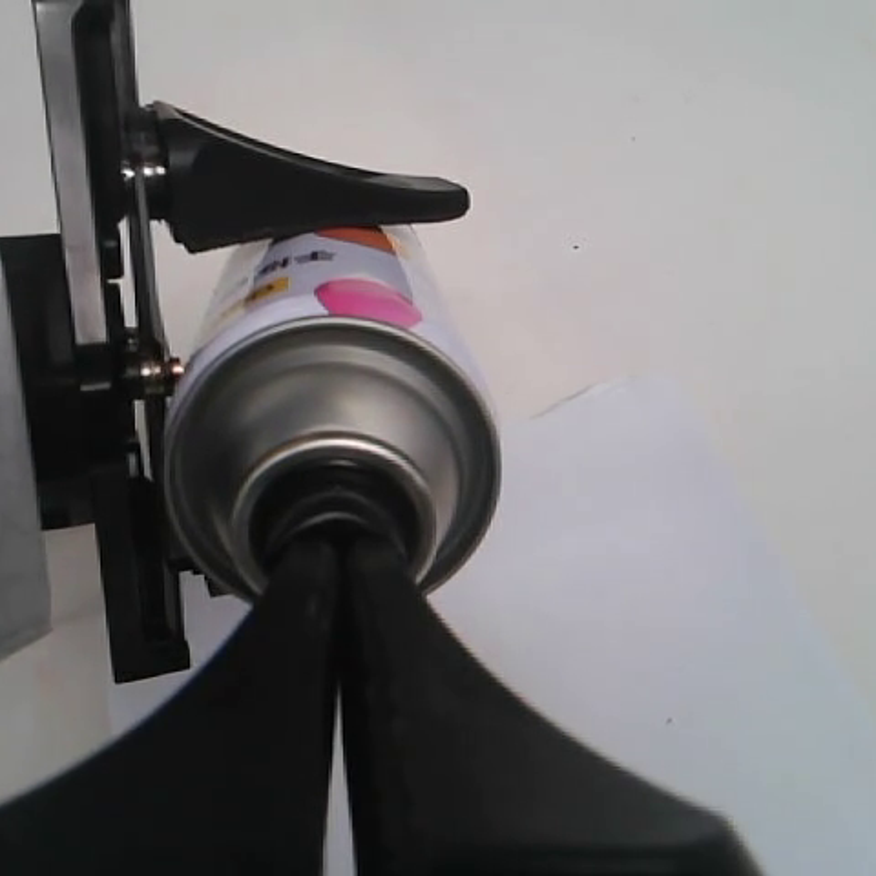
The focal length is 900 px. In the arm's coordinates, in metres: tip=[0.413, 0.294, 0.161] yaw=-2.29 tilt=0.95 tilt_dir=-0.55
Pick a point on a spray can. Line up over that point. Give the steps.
Spray can: pixel (365, 391)
Spot straight below the gripper: (459, 837)
Offset right in the image ≈ 0.004 m
Offset up in the image ≈ 0.045 m
Image right, in the arm's axes = (cos(yaw), sin(yaw)) = (cos(-2.29), sin(-2.29)) = (-0.659, -0.752)
Image up, in the arm's axes = (-sin(yaw), cos(yaw)) = (0.752, -0.659)
Move = offset right × image right + offset up × image up = 0.004 × (-0.659, -0.752) + 0.045 × (0.752, -0.659) = (0.031, -0.033) m
Target = tip + move = (0.413, 0.294) + (0.031, -0.033) = (0.444, 0.261) m
Length of the move = √(0.031² + (-0.033)²) = 0.045 m
Already lined up (within 0.02 m)? 0.045 ≥ 0.02, so no
